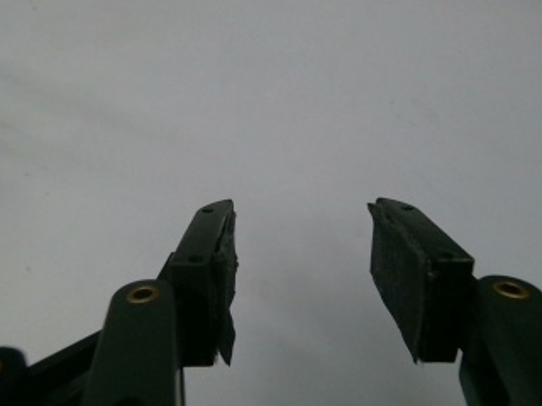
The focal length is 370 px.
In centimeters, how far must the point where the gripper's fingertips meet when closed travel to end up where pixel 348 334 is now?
6.2

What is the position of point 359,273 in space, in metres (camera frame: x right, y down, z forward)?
(0.039, 0.031, 0.162)

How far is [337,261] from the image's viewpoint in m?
0.17

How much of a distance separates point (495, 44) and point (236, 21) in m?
0.19

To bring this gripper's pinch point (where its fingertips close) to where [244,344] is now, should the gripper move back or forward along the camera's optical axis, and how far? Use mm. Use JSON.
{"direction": "forward", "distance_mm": 35}

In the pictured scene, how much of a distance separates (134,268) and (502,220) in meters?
0.17

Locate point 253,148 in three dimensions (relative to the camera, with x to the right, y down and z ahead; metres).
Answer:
(-0.010, -0.031, 0.208)

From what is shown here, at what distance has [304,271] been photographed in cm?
16.4

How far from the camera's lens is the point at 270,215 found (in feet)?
0.60

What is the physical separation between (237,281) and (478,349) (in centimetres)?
10.9

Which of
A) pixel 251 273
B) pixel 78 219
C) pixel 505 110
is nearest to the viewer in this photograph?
pixel 251 273

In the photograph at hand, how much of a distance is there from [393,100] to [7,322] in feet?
0.76

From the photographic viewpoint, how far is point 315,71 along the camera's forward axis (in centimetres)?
24.3

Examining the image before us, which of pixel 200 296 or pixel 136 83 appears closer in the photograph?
pixel 200 296

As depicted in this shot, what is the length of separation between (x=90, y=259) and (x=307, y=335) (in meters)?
0.11

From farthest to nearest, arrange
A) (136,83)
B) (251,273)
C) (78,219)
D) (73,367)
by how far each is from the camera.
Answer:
(136,83)
(78,219)
(251,273)
(73,367)

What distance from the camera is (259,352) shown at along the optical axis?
0.478 ft

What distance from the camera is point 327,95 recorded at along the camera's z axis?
0.23 meters

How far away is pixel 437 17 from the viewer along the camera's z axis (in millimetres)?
274

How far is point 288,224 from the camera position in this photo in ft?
0.59

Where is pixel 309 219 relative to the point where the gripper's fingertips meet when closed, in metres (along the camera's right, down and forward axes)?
(0.009, 0.001, 0.067)

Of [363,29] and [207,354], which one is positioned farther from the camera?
[363,29]

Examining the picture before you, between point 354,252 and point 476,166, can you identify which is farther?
point 476,166

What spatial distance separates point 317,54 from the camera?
0.25 meters

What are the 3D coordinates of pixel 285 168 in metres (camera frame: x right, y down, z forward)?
(0.008, -0.019, 0.198)

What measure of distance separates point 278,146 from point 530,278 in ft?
0.44

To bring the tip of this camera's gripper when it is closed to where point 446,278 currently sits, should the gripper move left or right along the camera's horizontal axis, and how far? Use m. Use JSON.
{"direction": "right", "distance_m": 0.024}
